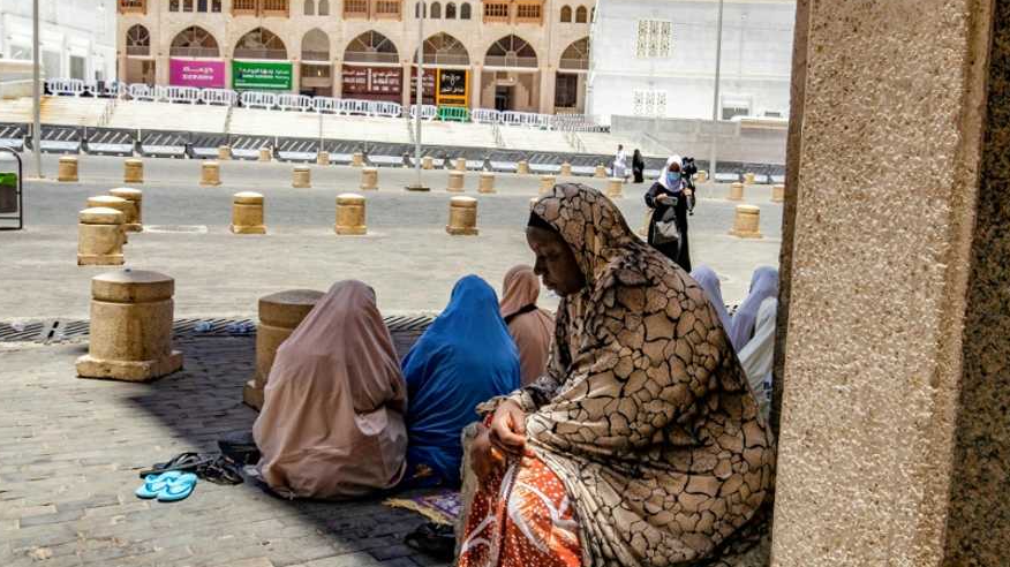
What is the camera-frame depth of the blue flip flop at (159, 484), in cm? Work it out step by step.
Edge pixels: (136, 497), (180, 473)
True size across the view ≈ 19.7 cm
Size in the image = √((180 − 136)² + (497 − 473)²) = 50 px
Focal length ≈ 970 px
Distance from the camera = focal length × true size ÷ size in the image = 970 × 19.7 ÷ 50 = 382.2 cm
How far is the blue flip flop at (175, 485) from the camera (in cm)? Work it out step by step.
Edge pixels: (156, 500), (197, 476)
True size across the view ≈ 18.6 cm
Size in the image = √((197 − 156)² + (500 − 476)²) = 48 px
Distance from the camera = focal length × true size ÷ size in the image = 970 × 18.6 ÷ 48 = 375.9 cm
